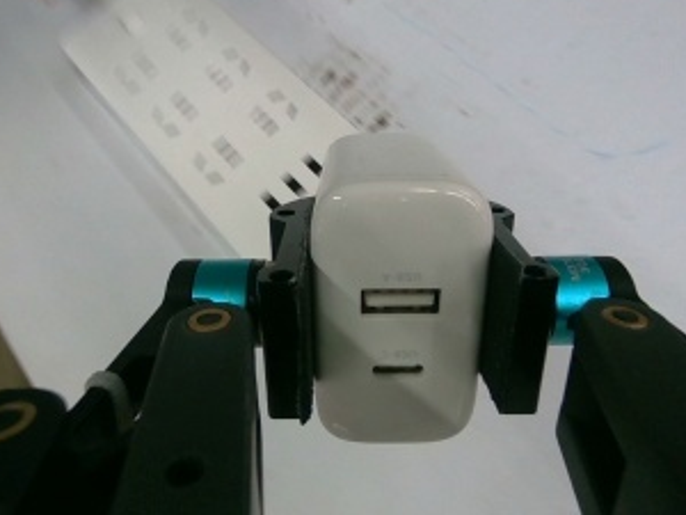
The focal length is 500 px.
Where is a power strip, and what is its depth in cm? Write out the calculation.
Location: (236, 127)
Edges: (155, 159), (267, 48)
Apparent size = sqrt((267 - 155)^2 + (159 - 48)^2) = 158 px
Physical size: about 8.7 cm
Distance from the camera = focal length * physical size / apparent size = 500 * 8.7 / 158 = 27.5 cm
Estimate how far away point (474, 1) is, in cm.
29.8
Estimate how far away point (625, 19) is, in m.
0.278
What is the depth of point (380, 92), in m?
0.288
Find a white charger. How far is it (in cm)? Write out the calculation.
Location: (401, 218)
Edges: (316, 287), (485, 287)
Apparent size = 485 - 316 = 169 px
Physical size: about 3.2 cm
Distance from the camera = focal length * physical size / apparent size = 500 * 3.2 / 169 = 9.5 cm
